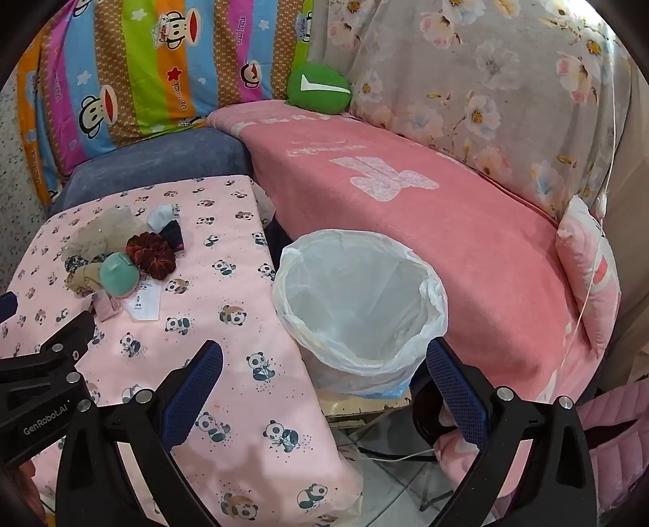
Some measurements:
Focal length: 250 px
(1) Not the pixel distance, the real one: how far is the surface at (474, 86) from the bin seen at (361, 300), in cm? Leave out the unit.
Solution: 90.9
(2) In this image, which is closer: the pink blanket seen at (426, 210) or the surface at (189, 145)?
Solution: pink blanket seen at (426, 210)
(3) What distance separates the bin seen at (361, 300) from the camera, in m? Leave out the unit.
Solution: 0.524
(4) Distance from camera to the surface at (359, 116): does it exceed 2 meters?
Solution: No.
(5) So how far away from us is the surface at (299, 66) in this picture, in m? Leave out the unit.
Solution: 1.032
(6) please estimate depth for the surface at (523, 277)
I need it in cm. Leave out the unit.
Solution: 40.2
